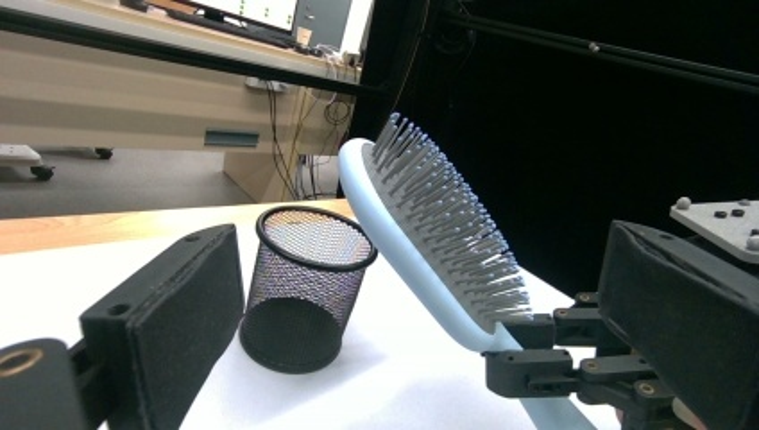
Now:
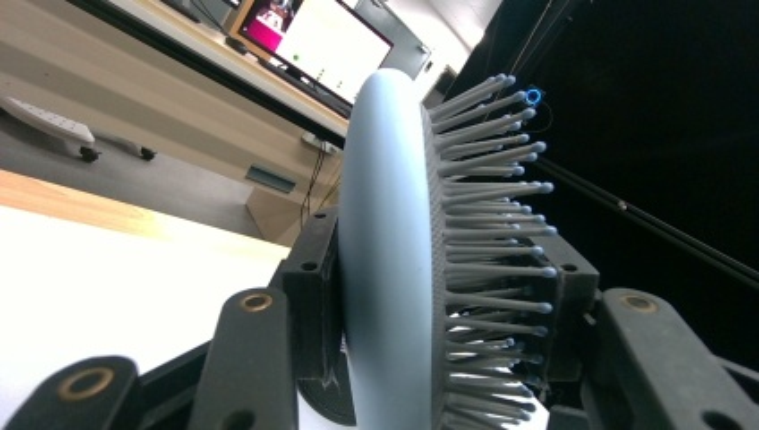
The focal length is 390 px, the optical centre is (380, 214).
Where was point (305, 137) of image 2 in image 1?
[248, 82]
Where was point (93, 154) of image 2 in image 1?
[47, 171]
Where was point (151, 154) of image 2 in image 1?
[108, 152]
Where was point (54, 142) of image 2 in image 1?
[1, 171]
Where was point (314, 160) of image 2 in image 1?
[266, 103]
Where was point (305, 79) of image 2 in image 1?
[228, 19]
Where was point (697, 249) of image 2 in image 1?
[681, 70]
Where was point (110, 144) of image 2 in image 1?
[61, 155]
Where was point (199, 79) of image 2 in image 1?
[109, 56]
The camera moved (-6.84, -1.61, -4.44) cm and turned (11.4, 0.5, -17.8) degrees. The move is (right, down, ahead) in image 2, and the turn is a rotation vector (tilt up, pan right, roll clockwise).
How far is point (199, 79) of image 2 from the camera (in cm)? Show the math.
Match in image 1: (109, 56)
Lens distortion: small
Without the rotation = (109, 56) rotated by (-11.4, -0.5, 17.8) degrees = (170, 70)
Disparity in x = 170 - 199 = -29 px
Pixels from centre = 170 - 380 = -210 px
Depth = (focal length × move right - pixels from centre × move ahead) / disparity = (390 × (-6.84) - (-210) × (-4.44)) / (-29) = (-2667.6 - 932.4) / (-29) = -3600 / (-29) = 124.1 cm
